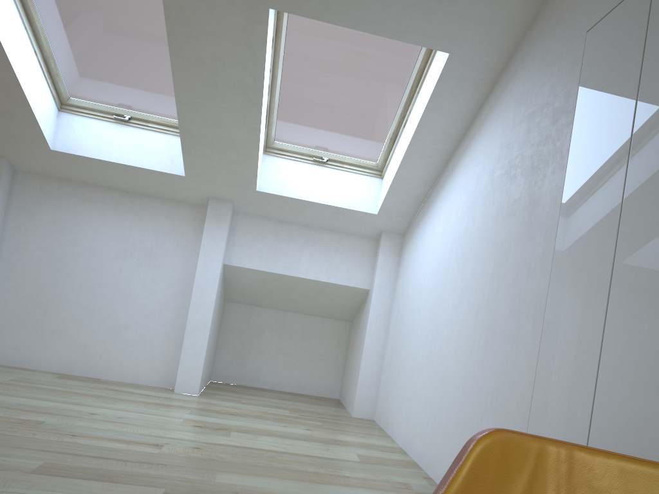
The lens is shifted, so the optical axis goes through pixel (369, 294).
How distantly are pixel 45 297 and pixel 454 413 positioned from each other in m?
3.71

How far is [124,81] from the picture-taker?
433 cm

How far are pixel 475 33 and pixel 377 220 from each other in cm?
213

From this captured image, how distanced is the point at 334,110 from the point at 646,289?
3.20m

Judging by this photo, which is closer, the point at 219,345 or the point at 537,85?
the point at 537,85

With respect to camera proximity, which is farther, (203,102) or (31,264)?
(31,264)

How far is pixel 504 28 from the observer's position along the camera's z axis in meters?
3.15

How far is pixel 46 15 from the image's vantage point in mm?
3832

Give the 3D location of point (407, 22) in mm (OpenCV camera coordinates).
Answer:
(211, -1510, 3168)

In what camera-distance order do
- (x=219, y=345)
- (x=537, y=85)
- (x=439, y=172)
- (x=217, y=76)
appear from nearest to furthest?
1. (x=537, y=85)
2. (x=217, y=76)
3. (x=439, y=172)
4. (x=219, y=345)

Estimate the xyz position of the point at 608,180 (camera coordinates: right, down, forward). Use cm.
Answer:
(88, -42, 210)

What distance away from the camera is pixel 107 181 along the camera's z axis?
194 inches

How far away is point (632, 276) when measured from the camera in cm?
185

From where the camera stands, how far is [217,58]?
11.6 feet

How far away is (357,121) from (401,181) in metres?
0.59

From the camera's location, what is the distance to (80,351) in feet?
16.2

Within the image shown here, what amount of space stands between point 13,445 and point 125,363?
2.31 meters

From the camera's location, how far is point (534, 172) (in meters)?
2.75

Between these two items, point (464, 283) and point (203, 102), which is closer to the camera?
point (464, 283)

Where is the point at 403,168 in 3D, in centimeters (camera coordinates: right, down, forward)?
(27, -96, 438)

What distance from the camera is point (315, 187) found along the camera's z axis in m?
4.92

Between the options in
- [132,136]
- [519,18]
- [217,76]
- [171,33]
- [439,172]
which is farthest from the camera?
[132,136]

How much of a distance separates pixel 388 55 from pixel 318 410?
120 inches
